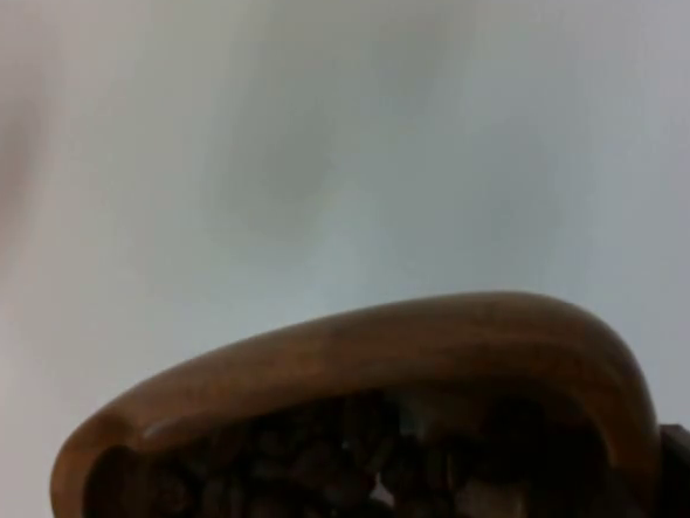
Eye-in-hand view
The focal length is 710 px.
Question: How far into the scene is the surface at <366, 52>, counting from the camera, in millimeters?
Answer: The surface at <366, 52> appears at a camera distance of 379 mm.

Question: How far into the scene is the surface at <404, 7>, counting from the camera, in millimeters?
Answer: The surface at <404, 7> appears at a camera distance of 379 mm.

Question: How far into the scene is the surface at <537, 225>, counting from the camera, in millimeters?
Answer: The surface at <537, 225> appears at a camera distance of 379 mm.

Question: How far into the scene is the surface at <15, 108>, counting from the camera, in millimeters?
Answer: The surface at <15, 108> appears at a camera distance of 375 mm.

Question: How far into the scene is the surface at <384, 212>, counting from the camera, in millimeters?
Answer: The surface at <384, 212> appears at a camera distance of 378 mm.

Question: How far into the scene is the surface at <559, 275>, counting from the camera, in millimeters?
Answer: The surface at <559, 275> appears at a camera distance of 379 mm.

